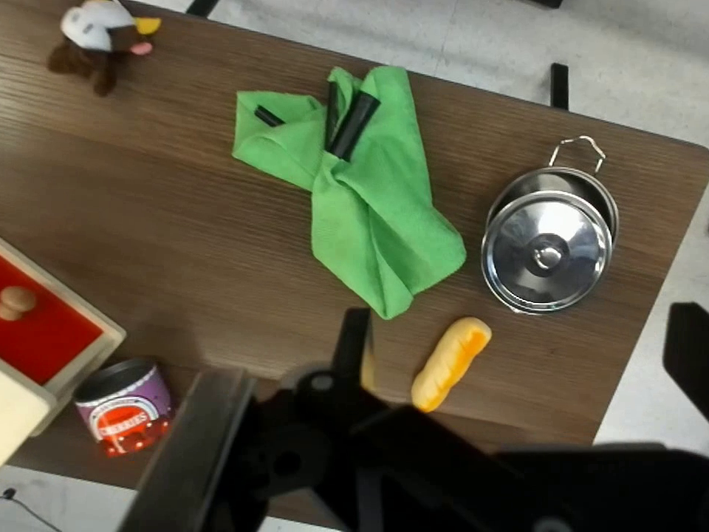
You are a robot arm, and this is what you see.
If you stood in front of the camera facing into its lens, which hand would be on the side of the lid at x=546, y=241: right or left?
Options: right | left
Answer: left
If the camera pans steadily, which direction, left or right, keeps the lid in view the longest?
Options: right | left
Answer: right
